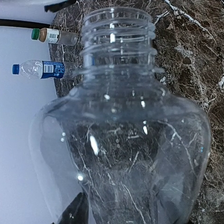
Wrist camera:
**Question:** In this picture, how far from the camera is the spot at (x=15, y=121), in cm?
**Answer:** The camera sees the spot at (x=15, y=121) at a depth of 59.5 cm.

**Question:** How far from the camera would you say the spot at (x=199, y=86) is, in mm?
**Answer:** The estimated depth of the spot at (x=199, y=86) from the camera is 261 mm.

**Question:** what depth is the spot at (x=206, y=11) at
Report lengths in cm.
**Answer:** The distance from the camera to the spot at (x=206, y=11) is 22.2 cm.

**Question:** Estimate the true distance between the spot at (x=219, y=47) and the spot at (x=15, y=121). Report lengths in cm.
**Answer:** The spot at (x=219, y=47) and the spot at (x=15, y=121) sit about 72.1 cm from each other.

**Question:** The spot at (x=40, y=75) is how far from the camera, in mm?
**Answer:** From the lens, the spot at (x=40, y=75) is about 461 mm away.

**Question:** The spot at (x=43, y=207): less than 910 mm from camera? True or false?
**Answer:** true

